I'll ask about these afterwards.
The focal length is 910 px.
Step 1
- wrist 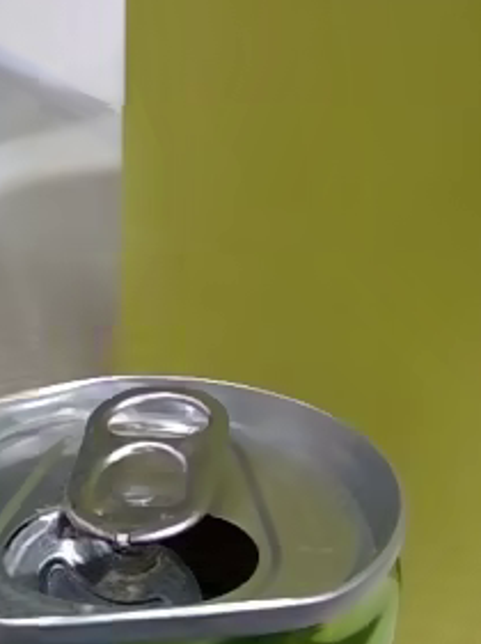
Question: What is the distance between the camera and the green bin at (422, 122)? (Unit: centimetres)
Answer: 12.3 cm.

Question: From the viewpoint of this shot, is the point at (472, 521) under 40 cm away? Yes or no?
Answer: Yes.

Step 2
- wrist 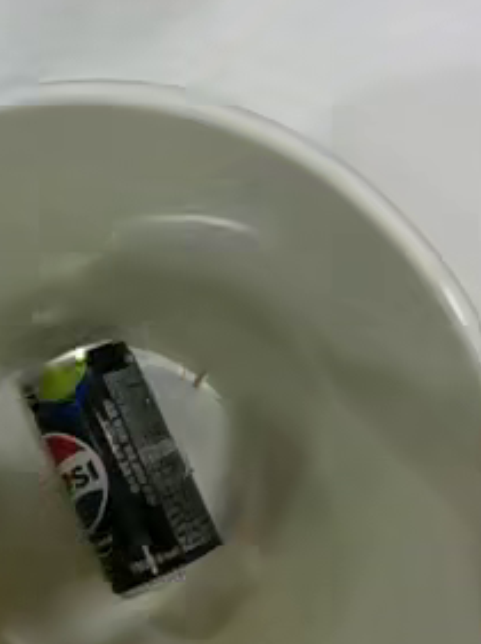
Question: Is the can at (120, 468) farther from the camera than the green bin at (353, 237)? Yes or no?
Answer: Yes.

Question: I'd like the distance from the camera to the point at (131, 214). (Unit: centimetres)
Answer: 28.3 cm.

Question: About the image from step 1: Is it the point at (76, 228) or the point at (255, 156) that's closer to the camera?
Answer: The point at (255, 156).

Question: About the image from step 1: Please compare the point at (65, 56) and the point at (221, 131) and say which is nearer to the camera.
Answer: The point at (221, 131).

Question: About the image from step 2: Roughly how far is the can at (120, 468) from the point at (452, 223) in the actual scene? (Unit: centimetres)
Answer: 21.6 cm.

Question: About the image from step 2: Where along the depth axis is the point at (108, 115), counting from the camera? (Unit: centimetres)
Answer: 23.0 cm.

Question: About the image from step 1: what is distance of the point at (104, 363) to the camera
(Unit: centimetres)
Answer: 28.9 cm.

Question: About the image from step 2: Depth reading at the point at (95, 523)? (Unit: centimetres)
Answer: 36.6 cm.

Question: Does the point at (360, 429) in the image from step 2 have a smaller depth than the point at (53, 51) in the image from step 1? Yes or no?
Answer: Yes.

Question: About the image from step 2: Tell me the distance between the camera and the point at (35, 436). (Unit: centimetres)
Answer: 41.8 cm.

